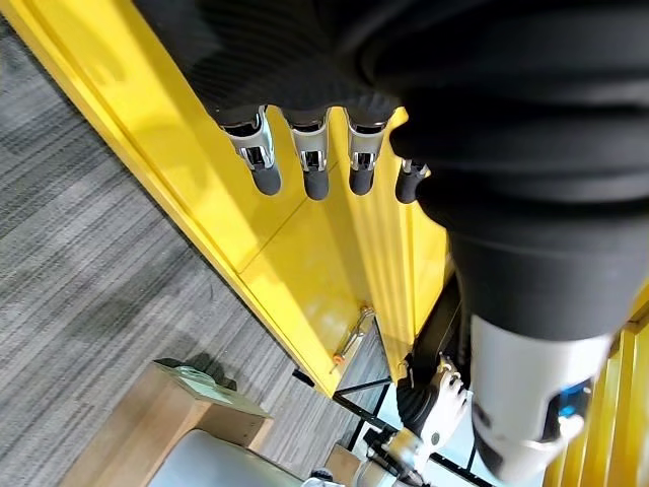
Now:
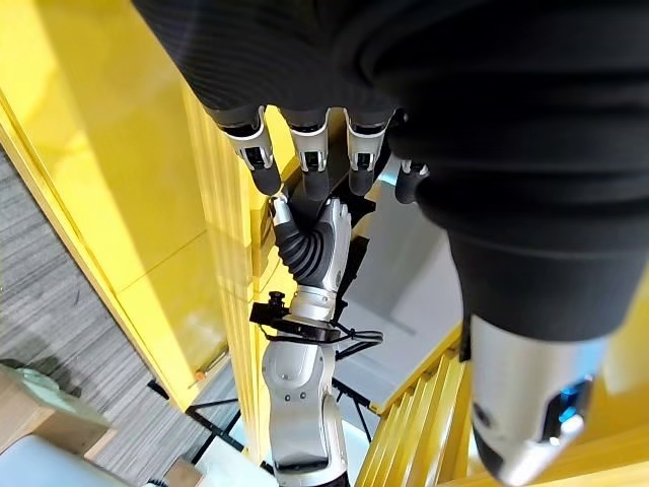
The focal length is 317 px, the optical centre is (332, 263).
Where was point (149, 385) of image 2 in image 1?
[294, 374]
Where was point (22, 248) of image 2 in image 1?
[150, 246]
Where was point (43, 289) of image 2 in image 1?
[179, 287]
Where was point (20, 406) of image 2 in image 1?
[180, 401]
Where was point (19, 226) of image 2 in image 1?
[141, 224]
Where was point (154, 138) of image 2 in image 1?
hidden
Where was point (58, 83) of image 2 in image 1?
[111, 13]
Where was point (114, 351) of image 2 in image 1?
[256, 343]
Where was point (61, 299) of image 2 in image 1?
[197, 295]
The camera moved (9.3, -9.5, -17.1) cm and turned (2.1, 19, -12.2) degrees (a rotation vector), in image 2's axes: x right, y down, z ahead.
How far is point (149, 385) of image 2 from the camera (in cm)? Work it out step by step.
In image 1: (294, 374)
Lens distortion: small
Without the rotation = (294, 374) rotated by (-2.1, -19, 12.2) degrees = (149, 377)
Shift in y = 377 - 385 = -8 px, too small to triangulate
Depth ≈ 153.2 cm
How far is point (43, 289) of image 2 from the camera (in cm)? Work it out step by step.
In image 1: (179, 287)
Lens distortion: small
Without the rotation = (179, 287) rotated by (-2.1, -19, 12.2) degrees = (14, 252)
Shift in y = 252 - 289 = -37 px
Pixels from centre = 252 - 263 = -11 px
Depth = (focal length · move down - pixels from centre · move ahead) / shift = (317 · (-9.5) - (-11) · (-17.1)) / (-37) = (-3011.5 - 188.1) / (-37) = -3199.6 / (-37) = 86.5 cm
